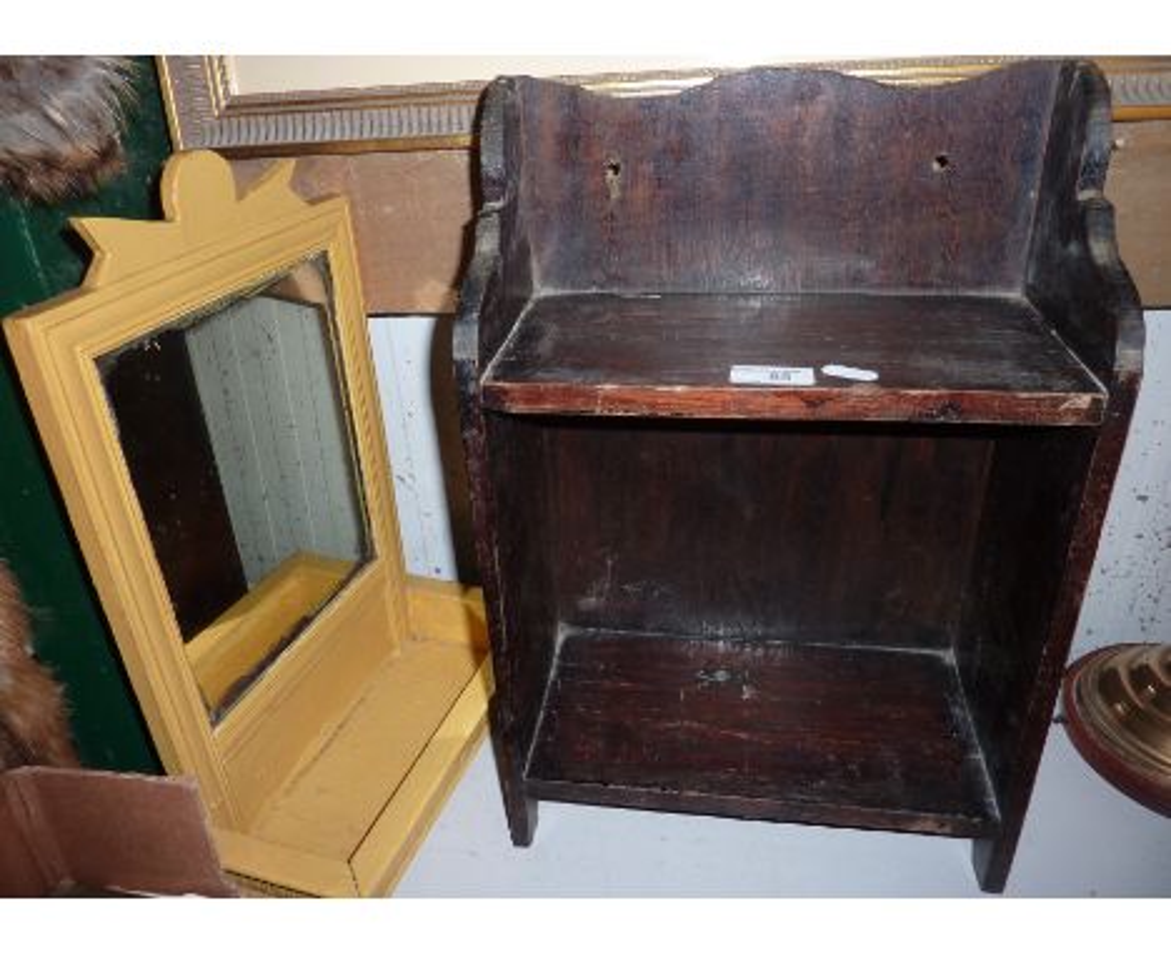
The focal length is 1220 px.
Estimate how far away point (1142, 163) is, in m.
0.76
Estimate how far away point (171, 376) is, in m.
0.72
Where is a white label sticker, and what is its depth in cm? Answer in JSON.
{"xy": [771, 376], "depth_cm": 62.6}
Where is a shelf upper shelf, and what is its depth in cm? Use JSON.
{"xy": [804, 339], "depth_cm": 68.6}
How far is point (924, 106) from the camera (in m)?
0.72
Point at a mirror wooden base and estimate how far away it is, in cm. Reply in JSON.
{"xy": [376, 764], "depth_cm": 83.6}
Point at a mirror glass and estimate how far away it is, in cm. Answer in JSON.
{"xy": [243, 471], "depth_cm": 80.3}
